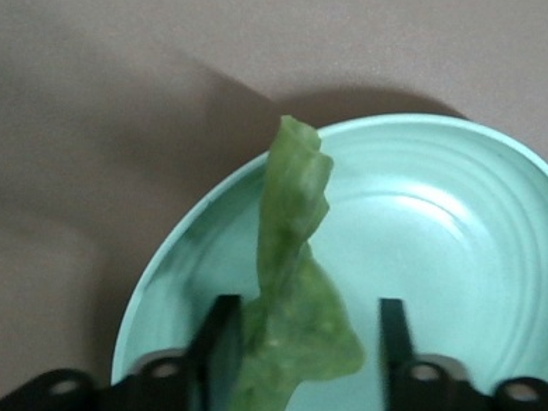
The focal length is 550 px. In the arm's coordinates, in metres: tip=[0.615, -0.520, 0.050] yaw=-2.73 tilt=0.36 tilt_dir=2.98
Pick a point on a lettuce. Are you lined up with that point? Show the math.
Lettuce: at (293, 307)
Going straight down, the gripper lands at: (307, 337)
Gap right in the image ≈ -0.004 m
Gap up in the image ≈ 0.011 m
Image right, in the arm's axes = (cos(yaw), sin(yaw)) = (cos(-2.73), sin(-2.73)) = (-0.916, -0.400)
Image up, in the arm's axes = (-sin(yaw), cos(yaw)) = (0.400, -0.916)
Move = gap right × image right + gap up × image up = -0.004 × (-0.916, -0.400) + 0.011 × (0.400, -0.916) = (0.008, -0.008) m
Target = tip + move = (0.615, -0.520) + (0.008, -0.008) = (0.623, -0.528) m
Length of the move = √(0.008² + (-0.008)²) = 0.011 m
Lined up (within 0.02 m)? 0.011 < 0.02, so yes
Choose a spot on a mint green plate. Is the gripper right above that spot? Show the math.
Mint green plate: at (485, 244)
Going straight down, the gripper lands at: (307, 337)
Gap right in the image ≈ 0.084 m
Gap up in the image ≈ 0.000 m
Image right, in the arm's axes = (cos(yaw), sin(yaw)) = (cos(-2.73), sin(-2.73)) = (-0.916, -0.400)
Image up, in the arm's axes = (-sin(yaw), cos(yaw)) = (0.400, -0.916)
Move = gap right × image right + gap up × image up = 0.084 × (-0.916, -0.400) + 0.000 × (0.400, -0.916) = (-0.077, -0.034) m
Target = tip + move = (0.615, -0.520) + (-0.077, -0.034) = (0.538, -0.554) m
Length of the move = √((-0.077)² + (-0.034)²) = 0.084 m
Lined up (within 0.02 m)? 0.084 ≥ 0.02, so no
